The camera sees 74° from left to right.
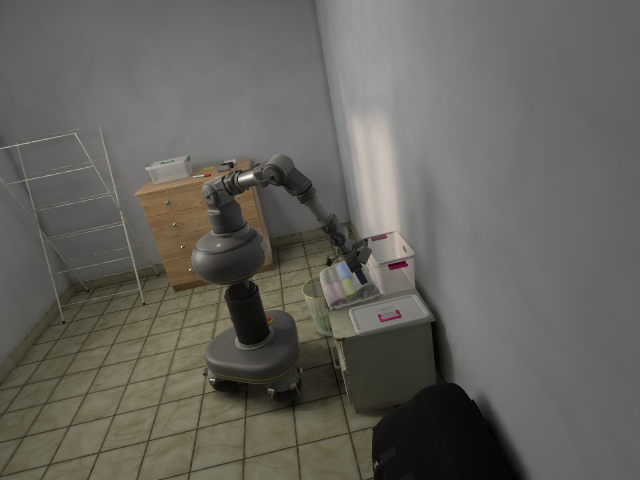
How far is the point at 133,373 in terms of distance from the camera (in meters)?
2.437

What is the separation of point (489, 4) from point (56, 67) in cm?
313.0

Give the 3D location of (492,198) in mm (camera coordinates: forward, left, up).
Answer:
(1037, -423, 102)

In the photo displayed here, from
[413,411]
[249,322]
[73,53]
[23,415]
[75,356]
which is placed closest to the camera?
[413,411]

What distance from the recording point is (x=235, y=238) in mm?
1788

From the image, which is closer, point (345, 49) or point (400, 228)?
point (400, 228)

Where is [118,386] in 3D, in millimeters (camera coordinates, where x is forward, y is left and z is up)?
(2353, 1121, -815)

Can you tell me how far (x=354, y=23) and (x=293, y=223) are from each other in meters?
1.894

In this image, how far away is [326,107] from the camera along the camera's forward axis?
3.315 meters

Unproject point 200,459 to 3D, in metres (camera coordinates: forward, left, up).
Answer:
(1.801, 0.509, -0.935)

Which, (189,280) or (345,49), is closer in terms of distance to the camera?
(345,49)

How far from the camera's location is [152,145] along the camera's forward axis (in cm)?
325.2

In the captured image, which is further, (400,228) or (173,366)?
(173,366)

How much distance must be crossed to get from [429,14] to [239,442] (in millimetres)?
1775

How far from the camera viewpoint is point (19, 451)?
2038 millimetres

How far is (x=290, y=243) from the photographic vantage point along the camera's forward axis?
369.9 cm

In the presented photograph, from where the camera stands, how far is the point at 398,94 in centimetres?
159.1

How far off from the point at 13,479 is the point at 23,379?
2.799 ft

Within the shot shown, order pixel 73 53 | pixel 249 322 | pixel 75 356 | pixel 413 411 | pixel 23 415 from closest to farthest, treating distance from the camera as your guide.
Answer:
pixel 413 411 < pixel 249 322 < pixel 23 415 < pixel 75 356 < pixel 73 53

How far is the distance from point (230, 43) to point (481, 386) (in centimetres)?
278.8

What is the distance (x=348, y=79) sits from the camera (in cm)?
245.4

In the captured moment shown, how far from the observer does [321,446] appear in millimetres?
1749

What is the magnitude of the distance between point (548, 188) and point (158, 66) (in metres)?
2.991
